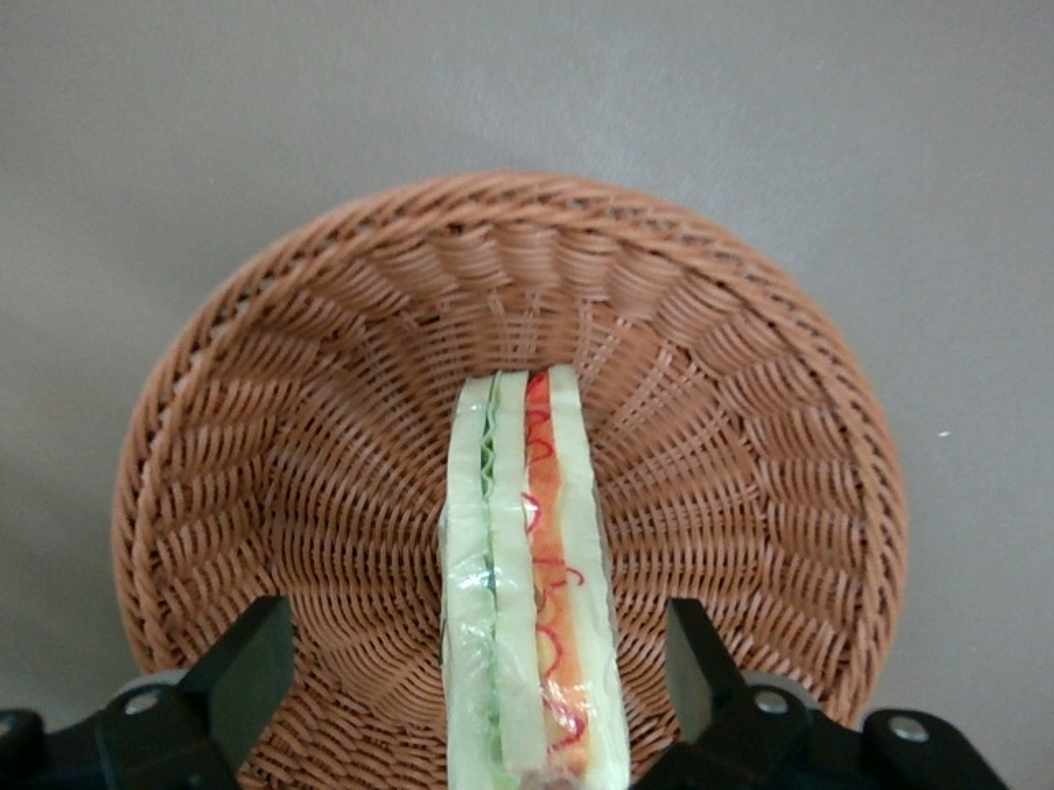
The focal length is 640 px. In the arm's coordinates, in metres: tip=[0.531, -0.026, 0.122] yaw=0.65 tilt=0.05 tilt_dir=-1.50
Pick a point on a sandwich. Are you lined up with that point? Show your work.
Sandwich: at (527, 576)
Going straight down, the gripper lands at: (496, 539)
Offset right in the image ≈ 0.010 m
Offset up in the image ≈ -0.009 m
Image right, in the arm's axes = (cos(yaw), sin(yaw)) = (cos(0.65), sin(0.65)) = (0.796, 0.605)
Image up, in the arm's axes = (-sin(yaw), cos(yaw)) = (-0.605, 0.796)
Move = offset right × image right + offset up × image up = 0.010 × (0.796, 0.605) + (-0.009) × (-0.605, 0.796) = (0.013, -0.001) m
Target = tip + move = (0.531, -0.026) + (0.013, -0.001) = (0.544, -0.027) m
Distance to move = √(0.013² + (-0.001)²) = 0.013 m
Lined up (within 0.02 m)? 0.013 < 0.02, so yes
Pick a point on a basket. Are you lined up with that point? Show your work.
Basket: at (330, 329)
Going straight down, the gripper lands at: (496, 539)
Offset right in the image ≈ -0.068 m
Offset up in the image ≈ 0.062 m
Image right, in the arm's axes = (cos(yaw), sin(yaw)) = (cos(0.65), sin(0.65)) = (0.796, 0.605)
Image up, in the arm's axes = (-sin(yaw), cos(yaw)) = (-0.605, 0.796)
Move = offset right × image right + offset up × image up = -0.068 × (0.796, 0.605) + 0.062 × (-0.605, 0.796) = (-0.092, 0.008) m
Target = tip + move = (0.531, -0.026) + (-0.092, 0.008) = (0.439, -0.018) m
Distance to move = √((-0.092)² + 0.008²) = 0.092 m
Lined up (within 0.02 m)? 0.092 ≥ 0.02, so no
